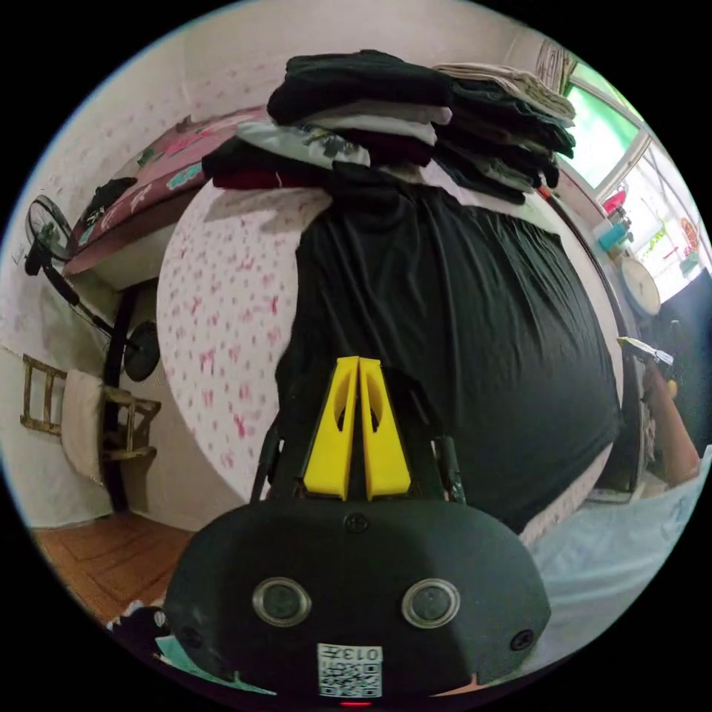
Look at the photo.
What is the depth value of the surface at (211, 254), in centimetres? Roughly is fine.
I'd say 24 centimetres.
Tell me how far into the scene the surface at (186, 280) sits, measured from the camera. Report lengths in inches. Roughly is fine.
The camera is 9 inches from the surface at (186, 280).
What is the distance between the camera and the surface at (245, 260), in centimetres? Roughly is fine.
25 centimetres.
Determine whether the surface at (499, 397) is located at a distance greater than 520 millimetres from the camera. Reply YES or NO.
NO
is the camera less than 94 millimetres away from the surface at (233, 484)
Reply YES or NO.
NO
